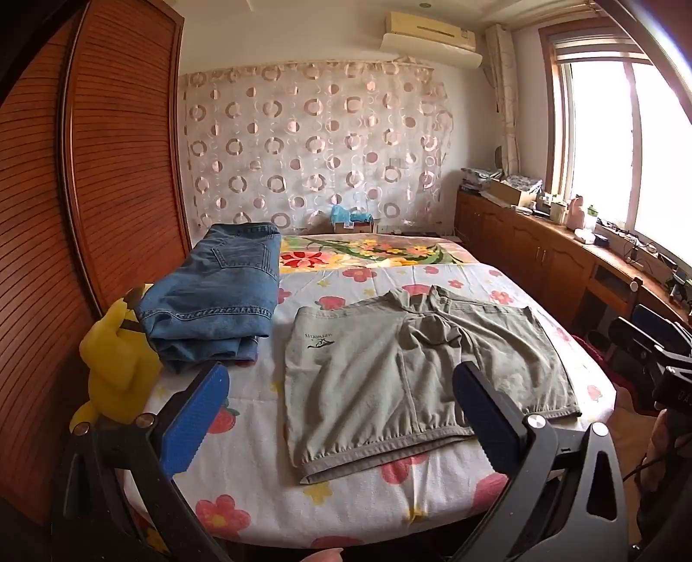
**How long would a straight line from the elastic waistband seen at [389, 445] to pixel [332, 161] be?**
1945 mm.

**Tell me which of the flower-printed white bedsheet seen at [242, 489] and the elastic waistband seen at [389, 445] is more distant from the lens.**
The elastic waistband.

**What's the distance between the yellow plush toy seen at [117, 363] and pixel [366, 507]?**
482 mm.

**Along the viewing direction, how far away is the yellow plush toy seen at [117, 363]?**
364 mm.

**farther from camera: pixel [359, 263] than pixel [283, 155]? Answer yes or no.**
No.

**does pixel [273, 253] sit closer to the lens than pixel [366, 507] does
Answer yes or no.**
No.

